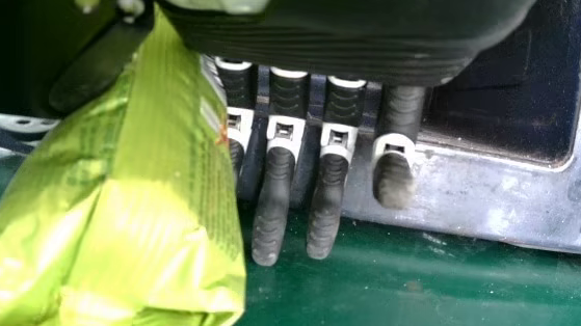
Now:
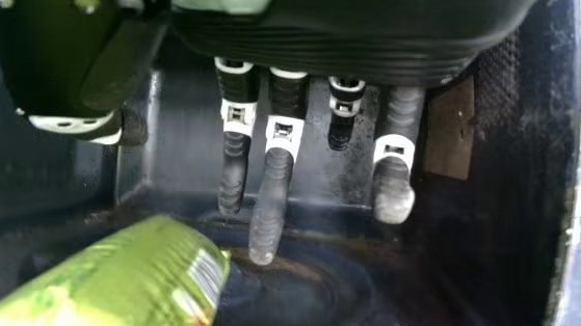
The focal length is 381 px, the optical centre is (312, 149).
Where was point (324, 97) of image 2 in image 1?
out of view
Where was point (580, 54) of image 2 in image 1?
out of view
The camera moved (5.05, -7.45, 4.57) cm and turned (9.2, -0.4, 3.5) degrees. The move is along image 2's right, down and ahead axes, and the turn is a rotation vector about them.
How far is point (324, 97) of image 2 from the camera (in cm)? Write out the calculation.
In image 1: out of view, so can't triangulate
Depth ≈ 40.5 cm
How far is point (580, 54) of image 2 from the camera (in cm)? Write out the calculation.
In image 1: out of view, so can't triangulate
Depth ≈ 9.1 cm
